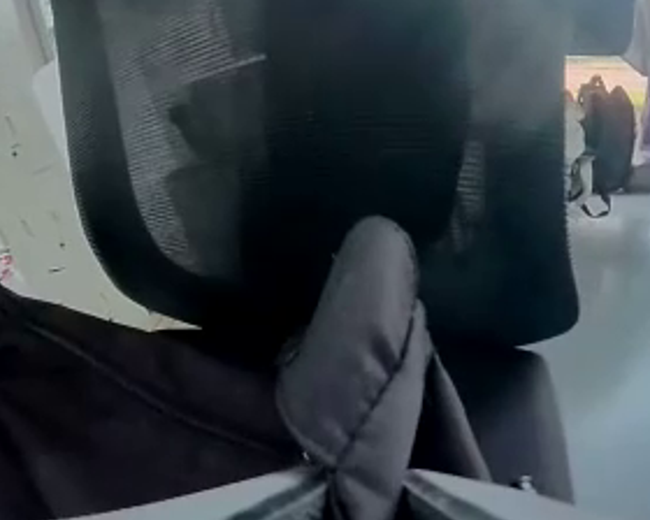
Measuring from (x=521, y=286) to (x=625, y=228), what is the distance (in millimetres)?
1316

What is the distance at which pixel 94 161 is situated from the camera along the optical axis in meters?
0.330

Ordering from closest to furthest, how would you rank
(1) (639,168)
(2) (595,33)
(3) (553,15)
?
1. (3) (553,15)
2. (2) (595,33)
3. (1) (639,168)

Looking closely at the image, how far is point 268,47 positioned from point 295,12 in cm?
3.0

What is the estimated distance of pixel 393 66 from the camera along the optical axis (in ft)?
0.643

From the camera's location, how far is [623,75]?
41.39 inches

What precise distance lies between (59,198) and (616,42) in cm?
213.6

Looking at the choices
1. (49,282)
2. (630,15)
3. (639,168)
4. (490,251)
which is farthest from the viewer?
(49,282)

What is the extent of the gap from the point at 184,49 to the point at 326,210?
0.568 feet

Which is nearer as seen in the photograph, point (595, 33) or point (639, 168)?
point (595, 33)

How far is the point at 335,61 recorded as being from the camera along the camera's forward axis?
0.689ft

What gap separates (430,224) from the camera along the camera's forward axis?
0.225 m

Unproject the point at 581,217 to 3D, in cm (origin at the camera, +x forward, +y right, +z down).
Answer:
(113.3, 96.1, -18.1)

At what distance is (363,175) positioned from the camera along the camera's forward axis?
0.230 metres

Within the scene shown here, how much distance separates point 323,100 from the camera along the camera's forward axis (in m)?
0.223

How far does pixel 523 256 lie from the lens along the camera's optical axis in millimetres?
207

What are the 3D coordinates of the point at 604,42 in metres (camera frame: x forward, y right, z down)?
(0.838, 0.866, -0.723)

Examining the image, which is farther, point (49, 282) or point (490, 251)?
point (49, 282)

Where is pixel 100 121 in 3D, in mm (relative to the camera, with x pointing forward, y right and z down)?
(314, -221, -138)

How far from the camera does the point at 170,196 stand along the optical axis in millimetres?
316

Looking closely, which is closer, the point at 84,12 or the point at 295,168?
the point at 295,168

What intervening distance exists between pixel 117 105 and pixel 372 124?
24.8 centimetres

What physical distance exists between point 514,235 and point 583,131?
1225mm
